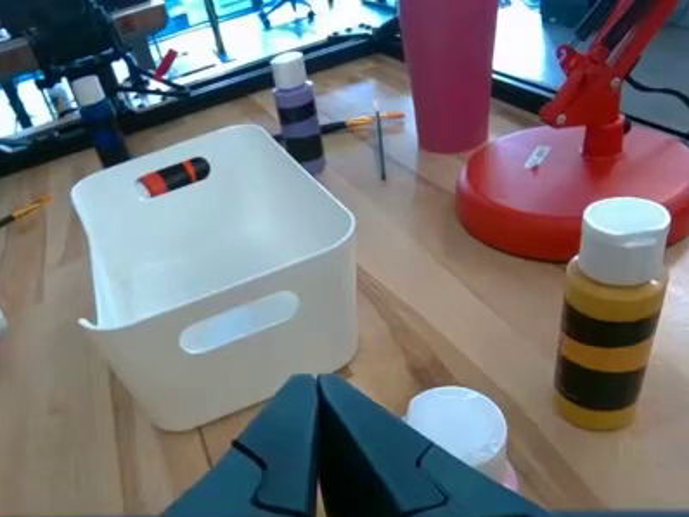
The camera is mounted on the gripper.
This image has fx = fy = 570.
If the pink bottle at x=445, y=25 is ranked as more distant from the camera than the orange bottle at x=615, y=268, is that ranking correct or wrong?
correct
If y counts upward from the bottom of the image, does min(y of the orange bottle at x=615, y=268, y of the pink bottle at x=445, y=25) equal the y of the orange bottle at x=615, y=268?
yes
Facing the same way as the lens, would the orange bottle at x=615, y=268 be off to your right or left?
right
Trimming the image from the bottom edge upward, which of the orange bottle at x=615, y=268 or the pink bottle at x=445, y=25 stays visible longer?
the pink bottle
